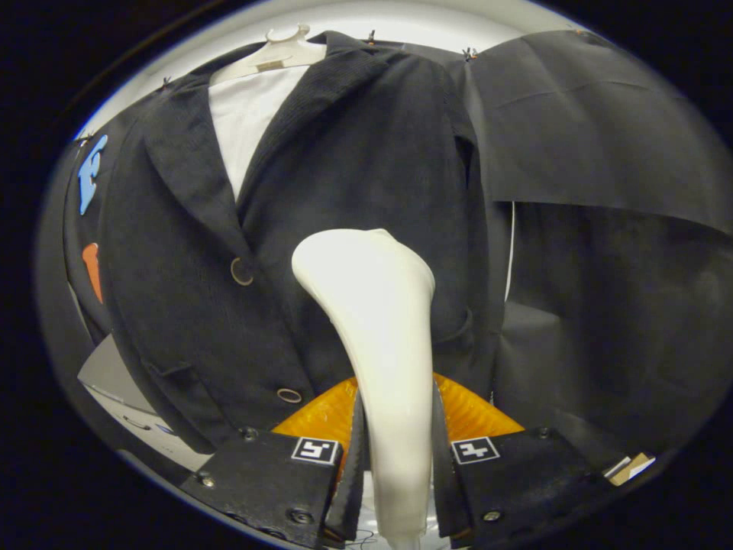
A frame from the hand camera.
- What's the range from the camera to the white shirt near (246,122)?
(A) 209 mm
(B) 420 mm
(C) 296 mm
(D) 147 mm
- (D)
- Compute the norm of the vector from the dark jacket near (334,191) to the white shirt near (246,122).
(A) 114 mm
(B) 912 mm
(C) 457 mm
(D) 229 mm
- (A)
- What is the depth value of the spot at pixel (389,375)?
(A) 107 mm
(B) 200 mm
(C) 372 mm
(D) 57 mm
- (A)
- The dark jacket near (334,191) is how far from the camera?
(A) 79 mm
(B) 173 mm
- (B)
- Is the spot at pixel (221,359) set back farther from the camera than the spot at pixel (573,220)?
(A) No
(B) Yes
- (A)
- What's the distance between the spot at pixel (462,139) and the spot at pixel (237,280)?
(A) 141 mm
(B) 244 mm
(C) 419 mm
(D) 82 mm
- (B)
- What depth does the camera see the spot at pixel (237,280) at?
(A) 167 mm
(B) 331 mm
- (A)
